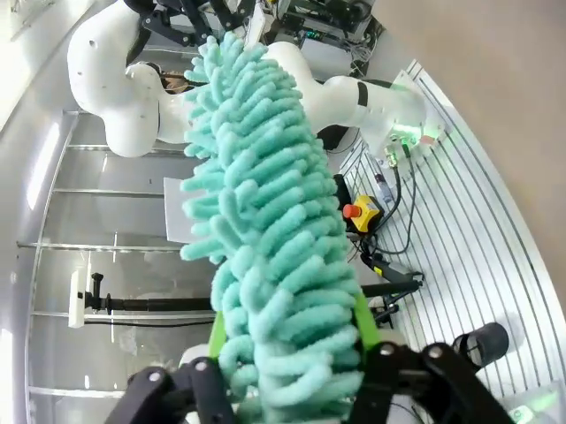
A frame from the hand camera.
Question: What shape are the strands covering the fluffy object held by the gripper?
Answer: They are short, rounded, finger-like tubes.

Question: The fluff @ (265,203) further away than pixel (494,339)?
Answer: No

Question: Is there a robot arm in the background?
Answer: Yes, there is.

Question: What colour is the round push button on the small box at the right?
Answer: Red.

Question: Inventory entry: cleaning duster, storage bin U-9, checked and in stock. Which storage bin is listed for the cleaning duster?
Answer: The cleaning duster is listed in storage bin U-9.

Question: How far apart, point to point, are the fluff @ (265,203) and pixel (189,274) (inches)? Number only.
Answer: 108.2

